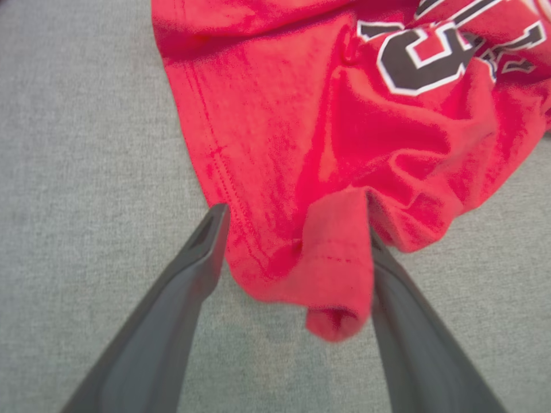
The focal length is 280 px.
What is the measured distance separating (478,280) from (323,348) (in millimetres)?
100

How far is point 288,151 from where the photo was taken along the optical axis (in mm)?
157

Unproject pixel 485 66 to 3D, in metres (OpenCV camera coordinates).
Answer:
(0.126, -0.084, 0.161)

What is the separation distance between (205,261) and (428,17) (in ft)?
0.656

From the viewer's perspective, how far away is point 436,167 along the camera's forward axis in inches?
5.54

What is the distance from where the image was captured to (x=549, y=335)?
0.162 m

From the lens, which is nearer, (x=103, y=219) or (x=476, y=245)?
(x=103, y=219)

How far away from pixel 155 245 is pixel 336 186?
101 millimetres

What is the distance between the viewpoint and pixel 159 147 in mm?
159

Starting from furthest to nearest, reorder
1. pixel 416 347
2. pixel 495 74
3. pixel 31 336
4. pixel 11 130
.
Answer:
pixel 495 74 → pixel 11 130 → pixel 31 336 → pixel 416 347

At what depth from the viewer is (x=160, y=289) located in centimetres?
7.1

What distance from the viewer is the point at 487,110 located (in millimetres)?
142

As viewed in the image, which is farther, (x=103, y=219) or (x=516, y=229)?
(x=516, y=229)

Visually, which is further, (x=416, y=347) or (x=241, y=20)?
(x=241, y=20)

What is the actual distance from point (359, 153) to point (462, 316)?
109mm

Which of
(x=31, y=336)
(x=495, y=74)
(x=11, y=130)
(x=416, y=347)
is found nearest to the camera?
(x=416, y=347)

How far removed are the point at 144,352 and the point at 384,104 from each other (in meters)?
0.148

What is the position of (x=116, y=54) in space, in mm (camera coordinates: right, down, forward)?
(-103, -98, 175)

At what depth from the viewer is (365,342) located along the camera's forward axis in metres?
0.148

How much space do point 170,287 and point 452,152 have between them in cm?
13.6

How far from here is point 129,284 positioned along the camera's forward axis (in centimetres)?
14.0

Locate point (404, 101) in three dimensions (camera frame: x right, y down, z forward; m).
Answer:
(0.071, -0.058, 0.151)

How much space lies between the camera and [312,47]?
6.64 inches
